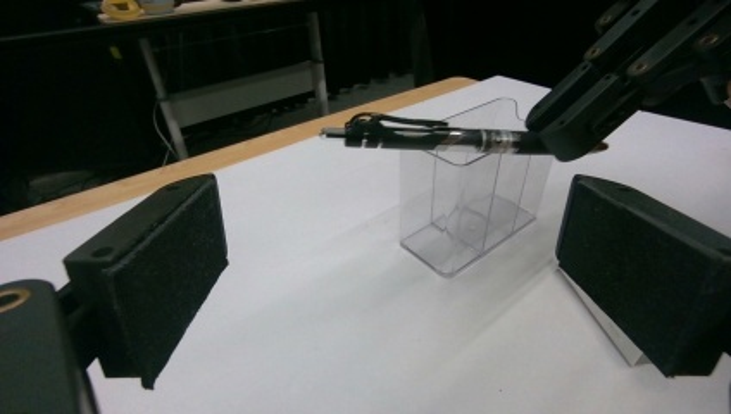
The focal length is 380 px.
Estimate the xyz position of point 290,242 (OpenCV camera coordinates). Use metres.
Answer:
(-0.069, 0.032, 0.345)

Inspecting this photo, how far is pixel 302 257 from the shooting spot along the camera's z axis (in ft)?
1.072

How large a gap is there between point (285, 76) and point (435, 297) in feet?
5.997

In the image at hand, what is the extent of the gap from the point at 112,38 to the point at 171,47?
92.3cm

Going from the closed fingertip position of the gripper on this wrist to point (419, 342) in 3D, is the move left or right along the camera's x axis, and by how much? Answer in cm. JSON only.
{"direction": "right", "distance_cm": 2.7}

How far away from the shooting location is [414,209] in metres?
0.295

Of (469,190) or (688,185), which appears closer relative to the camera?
(469,190)

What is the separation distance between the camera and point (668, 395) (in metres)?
0.216

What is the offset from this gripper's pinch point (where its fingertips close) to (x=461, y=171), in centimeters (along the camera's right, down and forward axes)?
(5.1, -2.5, 12.8)

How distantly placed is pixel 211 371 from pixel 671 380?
28.5 centimetres

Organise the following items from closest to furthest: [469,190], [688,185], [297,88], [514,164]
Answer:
[469,190] < [514,164] < [688,185] < [297,88]

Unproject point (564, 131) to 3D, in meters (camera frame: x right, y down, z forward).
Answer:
(0.093, -0.035, 0.175)

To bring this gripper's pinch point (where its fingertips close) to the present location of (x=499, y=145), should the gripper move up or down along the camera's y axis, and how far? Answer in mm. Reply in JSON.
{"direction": "up", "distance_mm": 32}

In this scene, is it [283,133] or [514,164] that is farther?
[283,133]

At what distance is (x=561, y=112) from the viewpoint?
189mm

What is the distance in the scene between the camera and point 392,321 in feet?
0.881

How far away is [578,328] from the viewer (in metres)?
0.255

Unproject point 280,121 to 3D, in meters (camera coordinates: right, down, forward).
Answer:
(-0.533, -0.537, 2.334)

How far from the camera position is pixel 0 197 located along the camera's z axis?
144.5cm

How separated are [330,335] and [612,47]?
237 mm

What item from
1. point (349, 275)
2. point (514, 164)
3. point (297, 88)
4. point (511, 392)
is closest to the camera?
point (511, 392)

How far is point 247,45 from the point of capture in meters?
2.041

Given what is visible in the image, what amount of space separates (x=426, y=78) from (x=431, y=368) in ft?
4.976

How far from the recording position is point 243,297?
11.54 inches

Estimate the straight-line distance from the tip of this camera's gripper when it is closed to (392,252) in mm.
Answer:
219

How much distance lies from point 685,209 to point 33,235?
63.7 centimetres

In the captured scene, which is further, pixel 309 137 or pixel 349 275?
pixel 309 137
